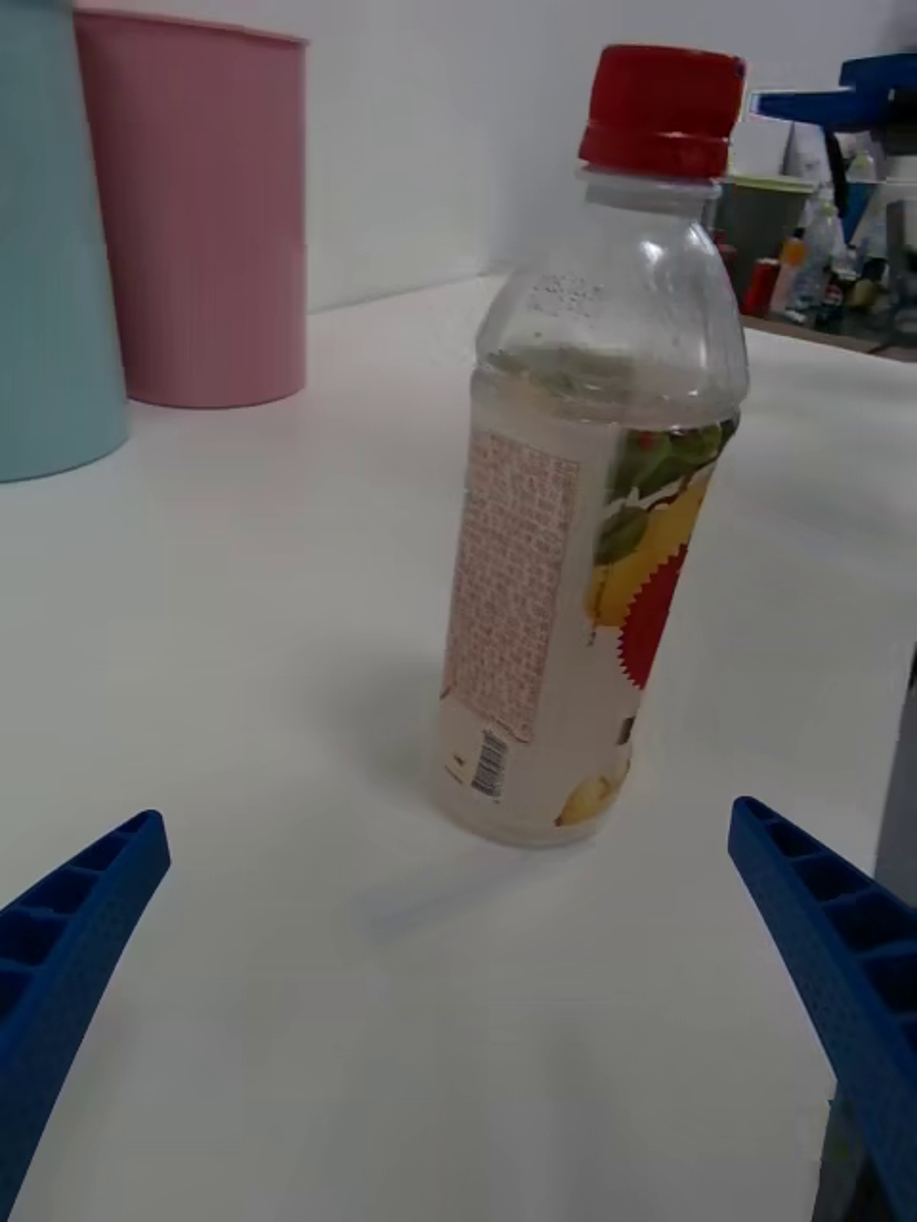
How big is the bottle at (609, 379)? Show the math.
Actual span ≈ 20.6 cm
Edges: (563, 843), (643, 47)
Apparent span = √((643 − 563)² + (843 − 47)²) = 800 px
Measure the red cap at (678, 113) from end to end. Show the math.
Actual span ≈ 2.9 cm
Edges: (590, 99), (733, 123)
Apparent span = √((733 − 590)² + (123 − 99)²) = 145 px
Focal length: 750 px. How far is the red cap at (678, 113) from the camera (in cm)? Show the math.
Depth = focal length × actual span / apparent span = 750 × 2.9 / 145 = 15.0 cm
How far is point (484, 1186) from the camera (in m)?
0.163
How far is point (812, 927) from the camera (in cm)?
10.6
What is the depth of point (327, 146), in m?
0.704
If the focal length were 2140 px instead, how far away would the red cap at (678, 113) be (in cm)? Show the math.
Depth = focal length × actual span / apparent span = 2140 × 2.9 / 145 = 42.8 cm
